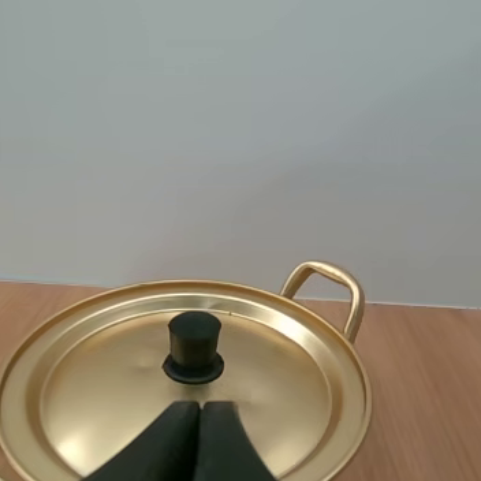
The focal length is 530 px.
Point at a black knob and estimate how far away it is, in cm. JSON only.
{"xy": [196, 346], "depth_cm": 22.5}
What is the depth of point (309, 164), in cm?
39.2
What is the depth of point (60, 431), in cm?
21.0
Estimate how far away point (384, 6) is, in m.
0.337
